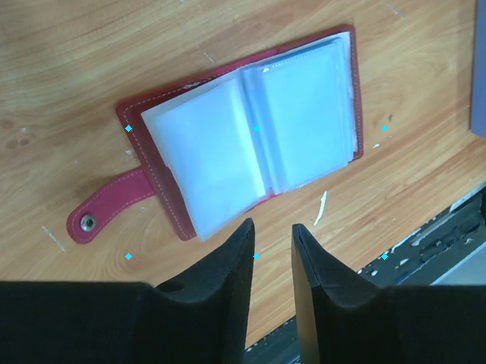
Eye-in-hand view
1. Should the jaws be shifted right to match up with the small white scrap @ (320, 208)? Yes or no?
yes
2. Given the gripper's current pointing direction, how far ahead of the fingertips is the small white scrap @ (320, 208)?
Close to 0.087 m.
